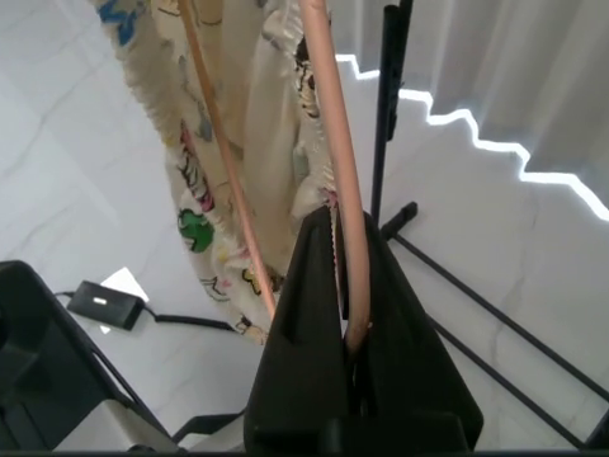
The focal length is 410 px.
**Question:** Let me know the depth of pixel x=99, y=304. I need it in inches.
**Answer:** 46.8 inches.

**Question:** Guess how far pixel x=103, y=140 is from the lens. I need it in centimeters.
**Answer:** 155.9 centimeters.

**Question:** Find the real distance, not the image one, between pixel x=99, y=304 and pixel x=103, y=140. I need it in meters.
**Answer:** 0.696 meters.

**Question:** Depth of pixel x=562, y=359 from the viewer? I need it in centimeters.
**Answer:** 103.3 centimeters.

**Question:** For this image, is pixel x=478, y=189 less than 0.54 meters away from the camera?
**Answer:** No.

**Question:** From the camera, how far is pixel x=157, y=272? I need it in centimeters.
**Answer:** 126.1 centimeters.

